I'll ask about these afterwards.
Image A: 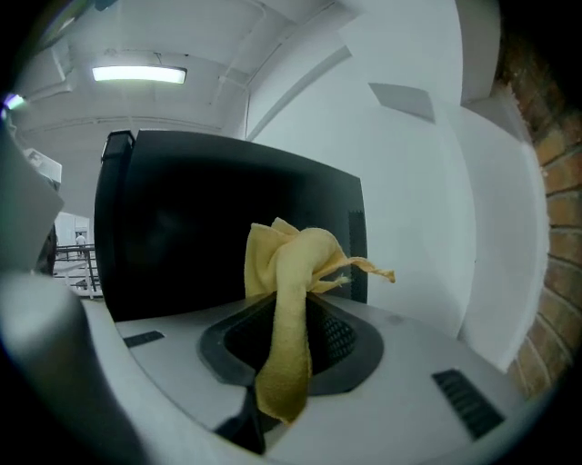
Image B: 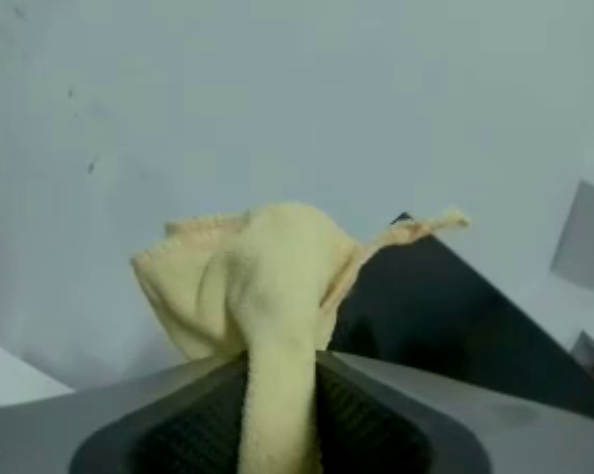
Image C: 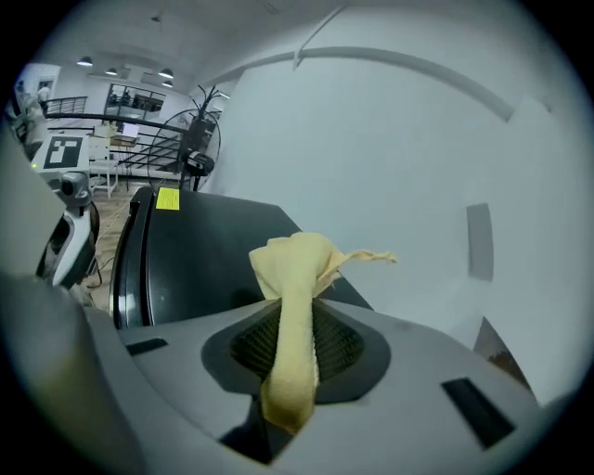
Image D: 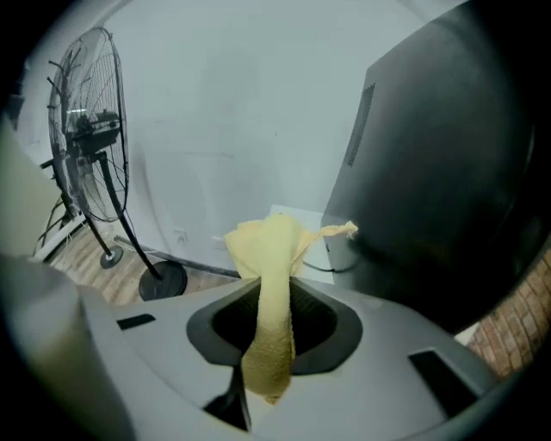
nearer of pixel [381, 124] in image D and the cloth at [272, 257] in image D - the cloth at [272, 257] in image D
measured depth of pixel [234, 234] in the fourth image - 0.139 meters
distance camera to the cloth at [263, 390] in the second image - 0.096 meters
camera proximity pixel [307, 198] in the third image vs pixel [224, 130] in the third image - pixel [307, 198] in the third image
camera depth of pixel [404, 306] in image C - 0.434 meters
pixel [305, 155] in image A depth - 0.752 meters
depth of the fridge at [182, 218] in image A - 0.096 meters
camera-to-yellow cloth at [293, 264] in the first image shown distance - 0.105 meters
